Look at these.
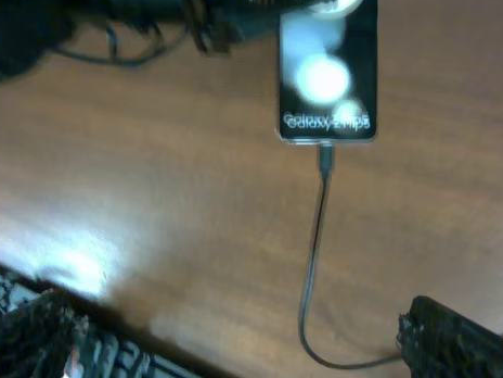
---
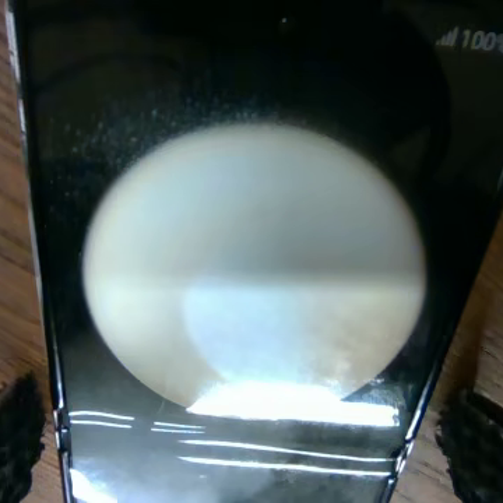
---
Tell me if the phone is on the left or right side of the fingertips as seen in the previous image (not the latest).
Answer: Right.
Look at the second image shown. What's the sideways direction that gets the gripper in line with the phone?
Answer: Right.
